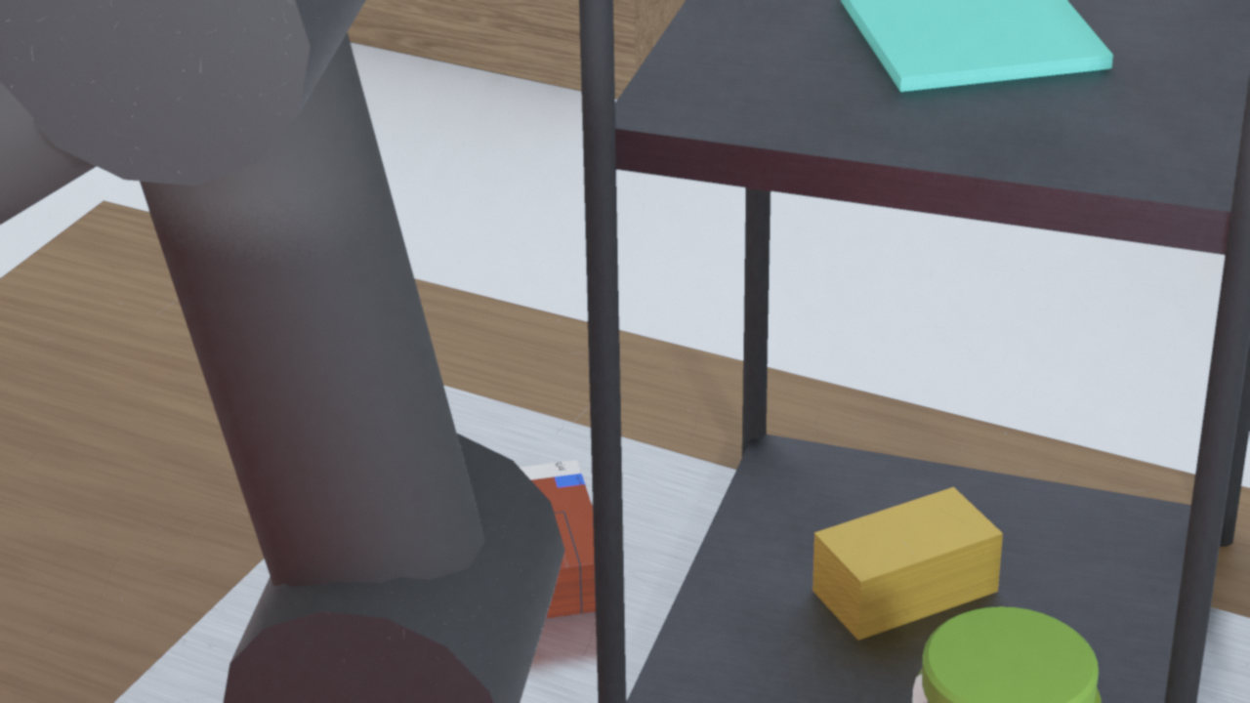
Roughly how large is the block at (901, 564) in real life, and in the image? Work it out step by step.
True size ~ 9.1 cm
Endpoints: (816, 593), (1000, 531)
Size in the image = sqrt((1000 - 816)**2 + (593 - 531)**2) = 194 px
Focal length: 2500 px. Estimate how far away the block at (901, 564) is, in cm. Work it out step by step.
Distance = focal length * true size / size in the image = 2500 * 9.1 / 194 = 117.3 cm
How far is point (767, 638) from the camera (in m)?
1.158
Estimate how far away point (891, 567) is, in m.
1.145
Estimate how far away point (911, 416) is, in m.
1.340
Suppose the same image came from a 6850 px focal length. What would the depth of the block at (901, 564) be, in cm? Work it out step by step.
Distance = focal length * true size / size in the image = 6850 * 9.1 / 194 = 321.3 cm
